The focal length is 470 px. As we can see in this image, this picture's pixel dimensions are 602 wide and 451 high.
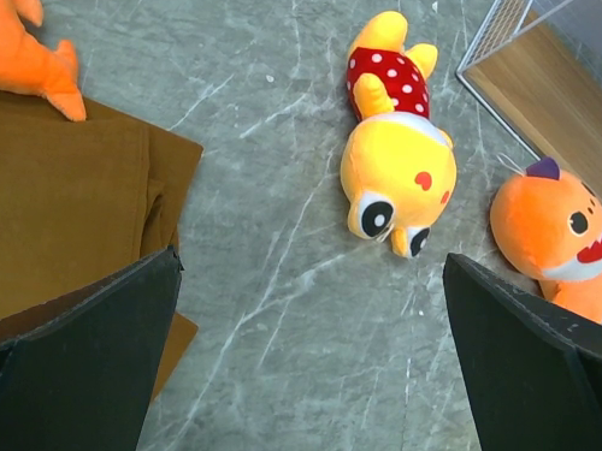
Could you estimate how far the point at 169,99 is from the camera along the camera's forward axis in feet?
1.229

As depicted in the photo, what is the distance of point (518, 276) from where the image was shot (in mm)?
505

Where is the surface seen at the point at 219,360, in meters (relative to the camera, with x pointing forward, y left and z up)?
(0.354, 0.059, -0.099)

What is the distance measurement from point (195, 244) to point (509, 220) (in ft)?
0.975

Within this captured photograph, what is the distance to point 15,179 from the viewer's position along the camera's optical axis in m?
0.257

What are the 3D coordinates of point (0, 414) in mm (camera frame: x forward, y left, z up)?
(74, 45, -28)

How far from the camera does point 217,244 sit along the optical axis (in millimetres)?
369

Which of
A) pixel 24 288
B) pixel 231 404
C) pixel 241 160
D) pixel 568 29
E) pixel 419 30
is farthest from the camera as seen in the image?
pixel 568 29

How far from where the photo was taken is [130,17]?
1.227ft

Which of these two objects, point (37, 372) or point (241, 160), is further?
point (241, 160)

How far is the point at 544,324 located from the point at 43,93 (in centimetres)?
31.5

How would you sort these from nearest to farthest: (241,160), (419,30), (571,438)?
(571,438) < (241,160) < (419,30)

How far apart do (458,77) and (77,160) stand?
41.9 cm

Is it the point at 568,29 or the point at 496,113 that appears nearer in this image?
the point at 496,113

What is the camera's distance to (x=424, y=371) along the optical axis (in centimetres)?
42.9

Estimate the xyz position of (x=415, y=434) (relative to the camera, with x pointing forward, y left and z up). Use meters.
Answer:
(0.412, -0.101, -0.183)

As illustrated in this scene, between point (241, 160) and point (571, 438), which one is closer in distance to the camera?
point (571, 438)

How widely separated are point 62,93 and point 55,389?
0.268m

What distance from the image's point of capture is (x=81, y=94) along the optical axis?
31.5cm

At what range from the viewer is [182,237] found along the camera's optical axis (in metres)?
0.359

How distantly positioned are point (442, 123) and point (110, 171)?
35.4 cm

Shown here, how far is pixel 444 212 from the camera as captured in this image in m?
0.477

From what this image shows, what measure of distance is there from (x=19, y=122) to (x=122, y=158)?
63mm
